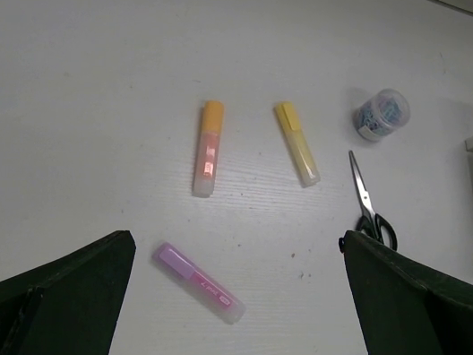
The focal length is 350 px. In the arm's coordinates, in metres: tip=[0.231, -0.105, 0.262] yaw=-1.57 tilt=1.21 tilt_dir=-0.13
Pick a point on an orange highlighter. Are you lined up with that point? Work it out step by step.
Orange highlighter: pixel (206, 165)
Spot straight below the gripper: (170, 279)
Gap right in the image ≈ 0.032 m
Gap up in the image ≈ 0.130 m
Image right, in the arm's axes = (cos(yaw), sin(yaw)) = (cos(-1.57), sin(-1.57)) = (0.001, -1.000)
Image up, in the arm's axes = (-sin(yaw), cos(yaw)) = (1.000, 0.001)
Move = gap right * image right + gap up * image up = 0.032 * (0.001, -1.000) + 0.130 * (1.000, 0.001) = (0.130, -0.032) m
Goal = tip + move = (0.231, -0.105) + (0.130, -0.032) = (0.361, -0.137) m
Distance to move = sqrt(0.130^2 + (-0.032)^2) = 0.134 m
Lined up (within 0.02 m)? 0.134 >= 0.02, so no
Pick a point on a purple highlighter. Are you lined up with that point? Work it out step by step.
Purple highlighter: pixel (229, 308)
Spot straight below the gripper: (170, 279)
Gap right in the image ≈ 0.066 m
Gap up in the image ≈ -0.031 m
Image right, in the arm's axes = (cos(yaw), sin(yaw)) = (cos(-1.57), sin(-1.57)) = (0.001, -1.000)
Image up, in the arm's axes = (-sin(yaw), cos(yaw)) = (1.000, 0.001)
Move = gap right * image right + gap up * image up = 0.066 * (0.001, -1.000) + (-0.031) * (1.000, 0.001) = (-0.031, -0.066) m
Goal = tip + move = (0.231, -0.105) + (-0.031, -0.066) = (0.200, -0.171) m
Distance to move = sqrt((-0.031)^2 + (-0.066)^2) = 0.073 m
Lined up (within 0.02 m)? 0.073 >= 0.02, so no
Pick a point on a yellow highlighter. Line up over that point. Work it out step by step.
Yellow highlighter: pixel (286, 111)
Spot straight below the gripper: (170, 279)
Gap right in the image ≈ 0.135 m
Gap up in the image ≈ 0.219 m
Image right, in the arm's axes = (cos(yaw), sin(yaw)) = (cos(-1.57), sin(-1.57)) = (0.001, -1.000)
Image up, in the arm's axes = (-sin(yaw), cos(yaw)) = (1.000, 0.001)
Move = gap right * image right + gap up * image up = 0.135 * (0.001, -1.000) + 0.219 * (1.000, 0.001) = (0.219, -0.135) m
Goal = tip + move = (0.231, -0.105) + (0.219, -0.135) = (0.450, -0.240) m
Distance to move = sqrt(0.219^2 + (-0.135)^2) = 0.257 m
Already lined up (within 0.02 m)? 0.257 >= 0.02, so no
